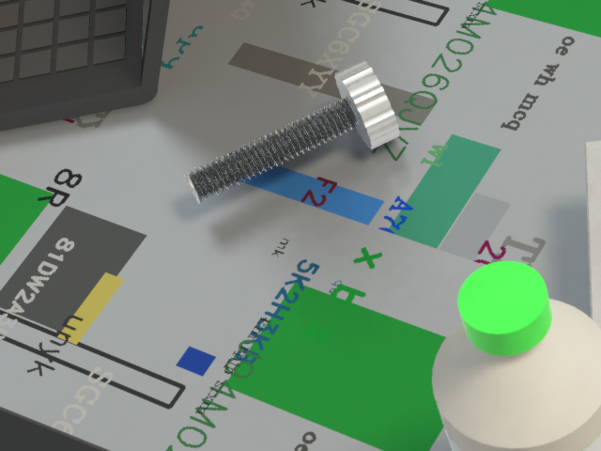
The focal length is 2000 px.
Can you tell if the bolt at <308, 132> is more than 61 cm away from the camera? Answer in JSON. -> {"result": true}
From the camera, how far is the bottle at <518, 367> (cm)? Answer in JSON. -> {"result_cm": 67.1}
Depth of the point at <556, 390> from the viewer (cm)? Answer in JSON. -> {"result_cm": 67.5}
